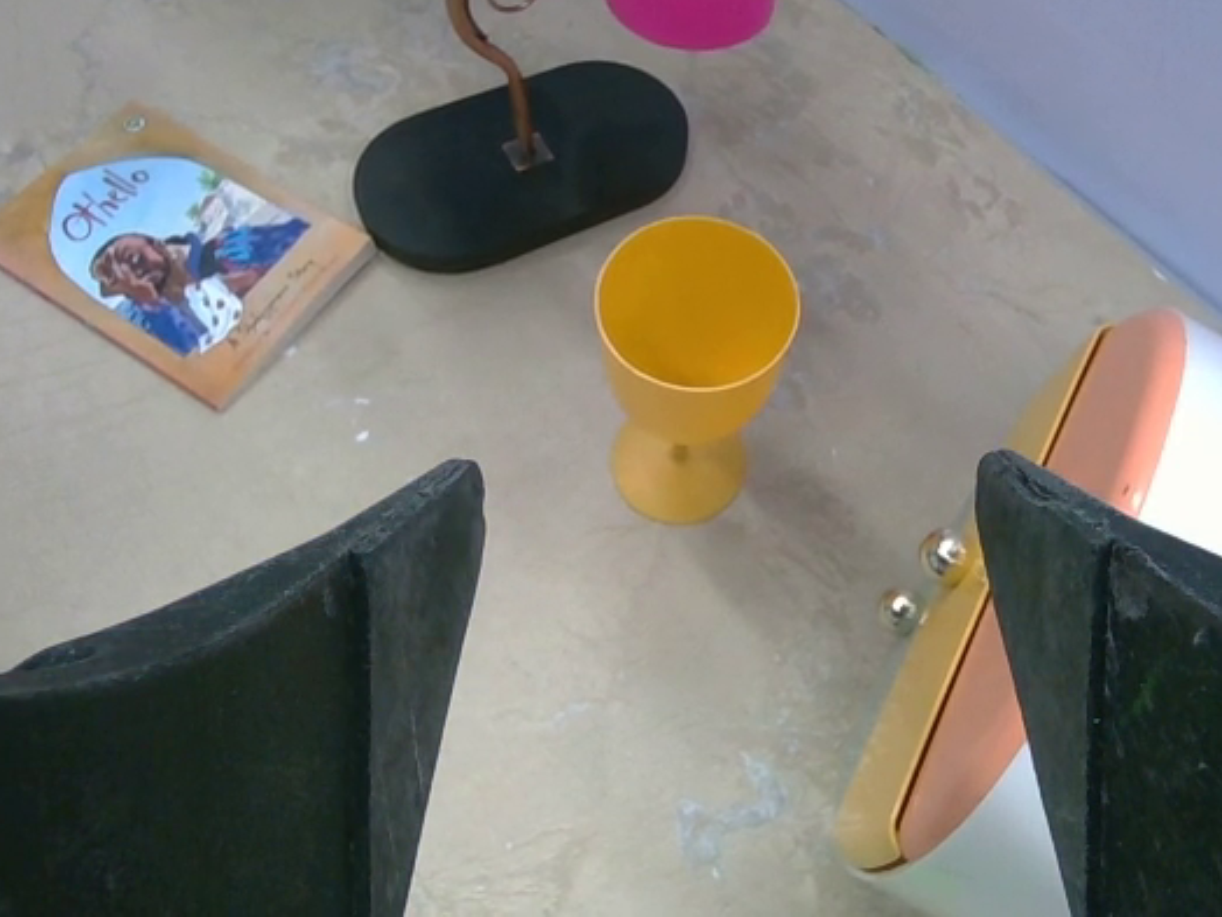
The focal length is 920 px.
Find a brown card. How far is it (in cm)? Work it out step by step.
Pixel: (157, 239)
Endpoints: (109, 336), (229, 155)
Apparent size = √((229 - 109)² + (336 - 155)²) = 217 px
Actual size ≈ 13.6 cm
Depth = focal length × actual size / apparent size = 920 × 13.6 / 217 = 57.7 cm
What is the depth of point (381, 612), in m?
0.11
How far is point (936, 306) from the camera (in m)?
0.58
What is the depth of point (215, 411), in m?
0.50
